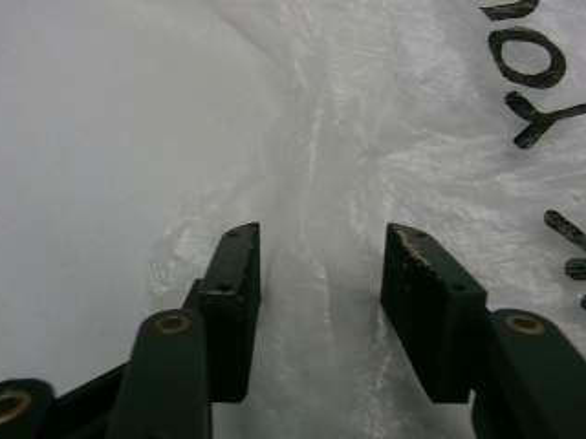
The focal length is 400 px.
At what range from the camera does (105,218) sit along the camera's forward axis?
0.117m

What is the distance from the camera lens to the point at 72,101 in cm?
13.5

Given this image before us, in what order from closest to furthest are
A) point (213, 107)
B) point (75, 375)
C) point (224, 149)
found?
point (75, 375)
point (224, 149)
point (213, 107)

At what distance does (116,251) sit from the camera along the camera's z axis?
11.0 centimetres

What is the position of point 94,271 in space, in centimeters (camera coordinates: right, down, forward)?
(-5.6, 1.5, 11.0)

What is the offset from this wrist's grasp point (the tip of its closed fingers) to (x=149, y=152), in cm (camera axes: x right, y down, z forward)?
(-5.3, -2.8, 1.4)

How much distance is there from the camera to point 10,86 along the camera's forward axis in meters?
0.138

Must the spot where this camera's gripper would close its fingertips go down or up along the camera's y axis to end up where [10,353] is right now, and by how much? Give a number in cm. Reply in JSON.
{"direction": "down", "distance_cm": 2.8}

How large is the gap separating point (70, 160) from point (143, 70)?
4.2 cm

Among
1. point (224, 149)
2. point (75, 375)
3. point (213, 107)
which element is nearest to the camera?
point (75, 375)

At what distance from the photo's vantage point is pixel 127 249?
10.2cm

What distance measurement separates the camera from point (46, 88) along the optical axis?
0.451 ft

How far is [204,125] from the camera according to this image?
13.1 cm

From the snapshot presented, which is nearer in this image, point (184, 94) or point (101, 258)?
point (101, 258)

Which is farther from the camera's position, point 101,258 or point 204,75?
point 204,75

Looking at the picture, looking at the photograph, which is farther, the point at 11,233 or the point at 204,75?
the point at 204,75

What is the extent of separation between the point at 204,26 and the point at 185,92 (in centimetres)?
3.2

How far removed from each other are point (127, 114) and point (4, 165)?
0.041m

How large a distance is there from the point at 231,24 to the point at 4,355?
0.130 meters

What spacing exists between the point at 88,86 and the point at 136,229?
0.062m

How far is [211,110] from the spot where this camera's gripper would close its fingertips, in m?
0.059

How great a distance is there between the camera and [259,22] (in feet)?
0.486

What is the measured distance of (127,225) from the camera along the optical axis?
0.377ft

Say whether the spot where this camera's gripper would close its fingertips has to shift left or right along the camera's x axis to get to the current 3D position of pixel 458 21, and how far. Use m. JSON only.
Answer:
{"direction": "right", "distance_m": 0.048}

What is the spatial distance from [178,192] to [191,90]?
0.050 metres

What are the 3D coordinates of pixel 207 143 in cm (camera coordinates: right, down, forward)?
(-2.7, -2.4, 12.3)

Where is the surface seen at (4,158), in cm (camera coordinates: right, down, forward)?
(-9.3, -2.0, 12.5)
